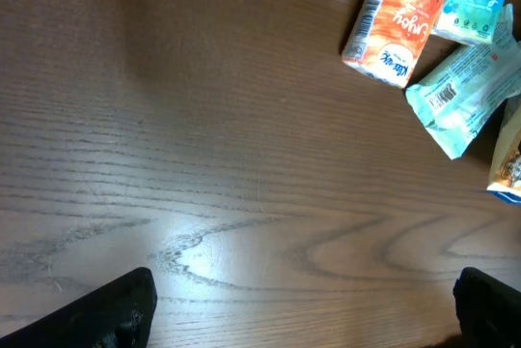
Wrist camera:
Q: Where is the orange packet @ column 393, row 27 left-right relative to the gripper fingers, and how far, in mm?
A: right by 64
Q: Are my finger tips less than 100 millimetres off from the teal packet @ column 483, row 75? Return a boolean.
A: false
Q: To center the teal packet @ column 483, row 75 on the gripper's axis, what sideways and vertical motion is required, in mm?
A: right by 156 and up by 31
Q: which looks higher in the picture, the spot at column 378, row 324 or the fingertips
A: the fingertips
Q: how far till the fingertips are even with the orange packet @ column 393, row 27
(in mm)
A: 172
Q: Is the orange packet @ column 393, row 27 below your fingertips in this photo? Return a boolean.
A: false
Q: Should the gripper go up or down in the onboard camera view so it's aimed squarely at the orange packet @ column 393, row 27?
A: up
